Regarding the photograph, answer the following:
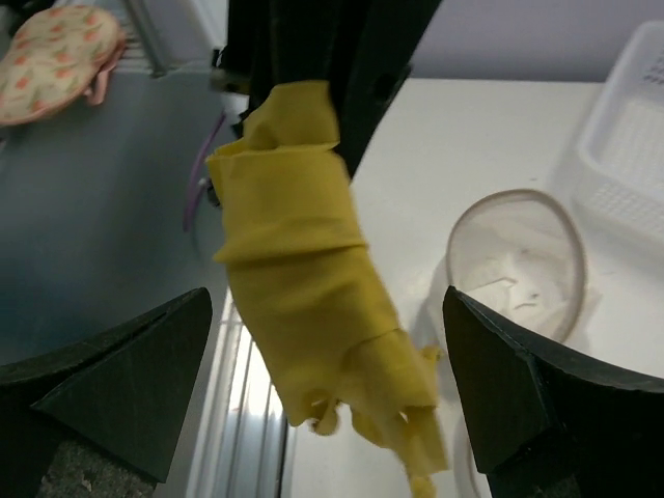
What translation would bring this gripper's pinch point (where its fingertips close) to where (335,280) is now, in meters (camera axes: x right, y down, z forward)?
(0.004, -0.008, -0.024)

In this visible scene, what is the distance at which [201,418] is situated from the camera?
439 mm

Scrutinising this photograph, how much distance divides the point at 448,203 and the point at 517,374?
0.51m

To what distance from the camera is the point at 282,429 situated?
1.416 feet

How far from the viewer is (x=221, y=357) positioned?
471 millimetres

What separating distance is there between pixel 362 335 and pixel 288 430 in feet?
1.16

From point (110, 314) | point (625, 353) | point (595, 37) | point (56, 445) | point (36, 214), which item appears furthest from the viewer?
point (595, 37)

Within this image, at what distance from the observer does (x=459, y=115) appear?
2.178ft

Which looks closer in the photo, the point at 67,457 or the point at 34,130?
the point at 67,457

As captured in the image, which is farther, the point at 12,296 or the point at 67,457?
the point at 12,296

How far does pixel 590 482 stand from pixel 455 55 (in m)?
0.76

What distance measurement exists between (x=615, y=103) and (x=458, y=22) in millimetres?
272

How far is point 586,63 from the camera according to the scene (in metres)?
0.71

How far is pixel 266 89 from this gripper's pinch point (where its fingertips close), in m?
0.08

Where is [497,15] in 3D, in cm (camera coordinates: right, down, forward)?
(25.1, -37.1, 64.5)

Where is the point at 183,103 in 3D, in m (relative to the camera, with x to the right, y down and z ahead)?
(-0.268, -0.245, 0.691)

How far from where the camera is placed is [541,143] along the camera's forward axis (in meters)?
0.63

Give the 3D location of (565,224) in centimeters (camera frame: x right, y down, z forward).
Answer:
(21.3, -2.1, 38.2)

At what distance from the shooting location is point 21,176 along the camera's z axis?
2.040 feet

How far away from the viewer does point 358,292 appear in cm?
12.5

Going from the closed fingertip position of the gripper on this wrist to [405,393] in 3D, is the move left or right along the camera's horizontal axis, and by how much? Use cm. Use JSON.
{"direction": "right", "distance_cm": 2.5}

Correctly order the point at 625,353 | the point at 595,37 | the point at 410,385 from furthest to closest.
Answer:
1. the point at 595,37
2. the point at 625,353
3. the point at 410,385

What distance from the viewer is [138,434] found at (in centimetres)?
9.7

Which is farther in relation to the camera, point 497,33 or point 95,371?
point 497,33

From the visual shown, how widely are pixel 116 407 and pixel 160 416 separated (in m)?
0.02

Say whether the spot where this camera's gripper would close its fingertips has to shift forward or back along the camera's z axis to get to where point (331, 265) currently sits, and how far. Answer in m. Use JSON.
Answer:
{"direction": "back", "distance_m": 0.023}
